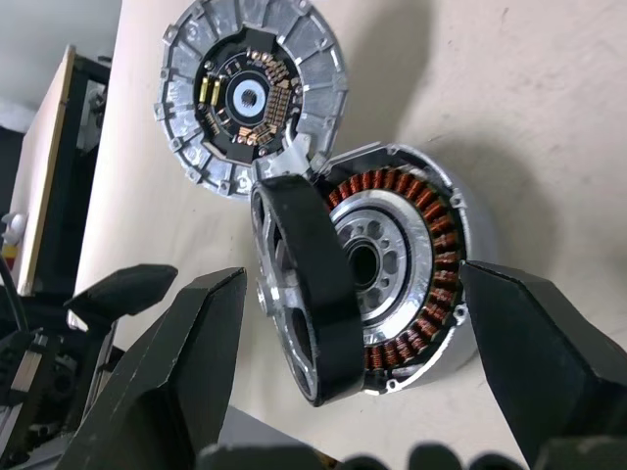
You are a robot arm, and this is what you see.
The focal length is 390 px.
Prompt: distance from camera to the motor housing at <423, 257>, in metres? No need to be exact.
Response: 0.13

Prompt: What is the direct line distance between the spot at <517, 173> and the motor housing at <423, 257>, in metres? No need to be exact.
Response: 0.05

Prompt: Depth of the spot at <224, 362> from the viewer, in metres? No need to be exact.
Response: 0.09

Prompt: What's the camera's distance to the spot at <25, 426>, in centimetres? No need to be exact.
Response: 19

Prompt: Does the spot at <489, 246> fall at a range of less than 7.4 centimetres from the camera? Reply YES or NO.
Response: NO

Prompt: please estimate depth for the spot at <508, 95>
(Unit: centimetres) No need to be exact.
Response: 14

